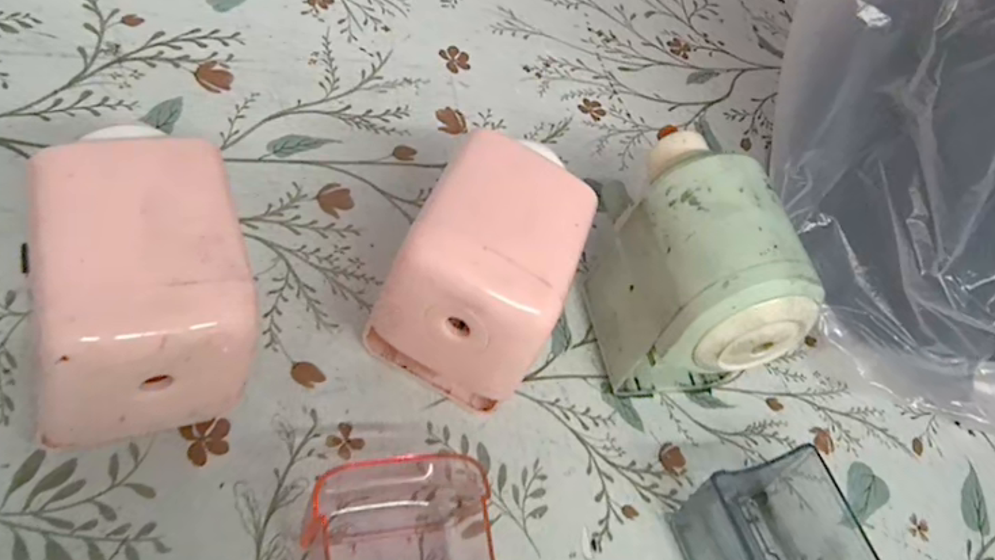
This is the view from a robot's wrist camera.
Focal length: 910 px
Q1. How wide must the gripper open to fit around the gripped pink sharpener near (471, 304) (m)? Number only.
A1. 0.051

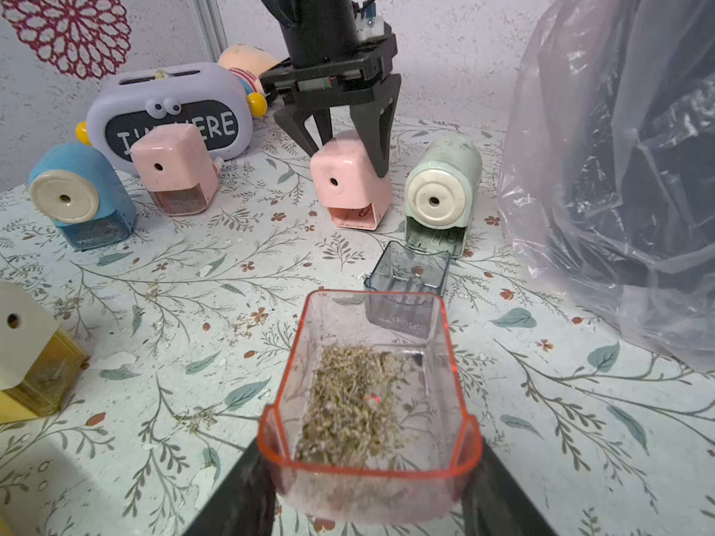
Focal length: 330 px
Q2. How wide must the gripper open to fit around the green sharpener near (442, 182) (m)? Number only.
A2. 0.056

